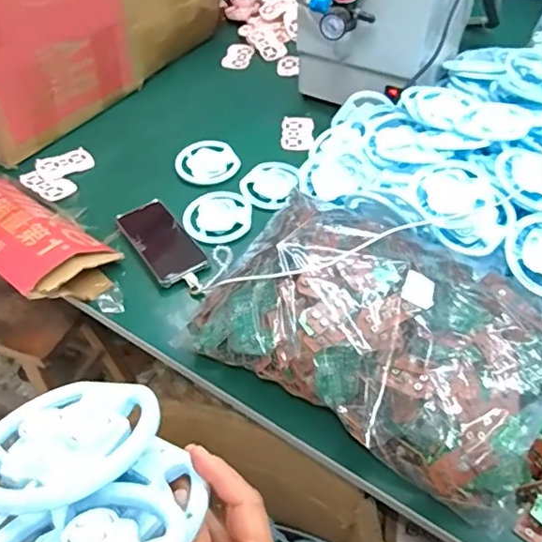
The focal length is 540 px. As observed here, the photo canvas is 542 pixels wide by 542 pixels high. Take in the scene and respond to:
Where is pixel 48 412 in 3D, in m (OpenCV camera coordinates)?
(-0.137, 0.087, 0.333)

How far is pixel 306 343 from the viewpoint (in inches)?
22.52

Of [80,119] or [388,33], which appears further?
[80,119]

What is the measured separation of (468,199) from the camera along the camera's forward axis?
2.302ft

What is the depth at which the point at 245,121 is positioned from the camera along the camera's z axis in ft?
3.19

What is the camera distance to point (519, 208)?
70.4cm

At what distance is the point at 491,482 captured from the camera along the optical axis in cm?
52.6

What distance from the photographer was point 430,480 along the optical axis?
52.6cm

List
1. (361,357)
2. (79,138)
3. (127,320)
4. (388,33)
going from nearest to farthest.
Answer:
(361,357), (127,320), (388,33), (79,138)

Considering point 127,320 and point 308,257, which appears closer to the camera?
point 308,257

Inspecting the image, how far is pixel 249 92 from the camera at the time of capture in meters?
1.05

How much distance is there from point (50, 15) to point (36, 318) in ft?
1.83

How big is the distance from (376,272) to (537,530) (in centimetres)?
29.6

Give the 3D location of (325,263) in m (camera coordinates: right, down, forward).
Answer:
(0.061, -0.009, 0.608)

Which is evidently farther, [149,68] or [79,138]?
[149,68]

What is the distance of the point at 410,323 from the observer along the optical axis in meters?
0.59

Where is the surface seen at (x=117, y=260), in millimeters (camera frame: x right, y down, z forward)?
(-213, -15, 747)

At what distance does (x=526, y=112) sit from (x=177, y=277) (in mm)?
558

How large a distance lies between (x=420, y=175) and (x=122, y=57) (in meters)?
0.57

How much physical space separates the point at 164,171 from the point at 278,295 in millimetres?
384

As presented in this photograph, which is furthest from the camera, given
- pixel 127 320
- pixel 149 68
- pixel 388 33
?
pixel 149 68

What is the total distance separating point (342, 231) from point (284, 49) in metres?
0.65

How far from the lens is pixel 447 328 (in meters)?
0.59
